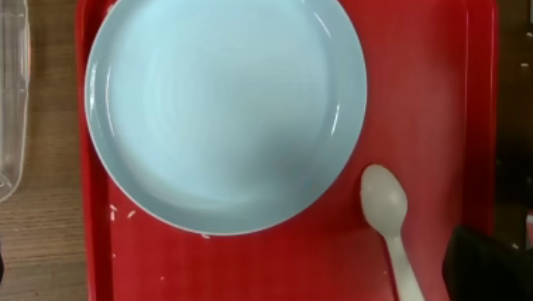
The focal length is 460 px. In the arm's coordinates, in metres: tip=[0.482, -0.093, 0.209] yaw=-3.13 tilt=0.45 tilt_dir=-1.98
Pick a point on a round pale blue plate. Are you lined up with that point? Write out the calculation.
Round pale blue plate: at (226, 91)
Spot straight below the gripper: (161, 121)
Offset right in the picture ≈ 0.043 m
Offset up in the picture ≈ 0.020 m
Picture right, in the arm's axes = (cos(yaw), sin(yaw)) = (cos(-3.13), sin(-3.13)) = (-1.000, -0.012)
Picture up, in the arm's axes = (-sin(yaw), cos(yaw)) = (0.012, -1.000)
Move = offset right * picture right + offset up * picture up = 0.043 * (-1.000, -0.012) + 0.020 * (0.012, -1.000) = (-0.043, -0.021) m
New position = tip + move = (0.482, -0.093) + (-0.043, -0.021) = (0.439, -0.114) m
Length of the move = sqrt((-0.043)^2 + (-0.021)^2) = 0.048 m
Lined up (within 0.02 m)? 0.048 >= 0.02, so no
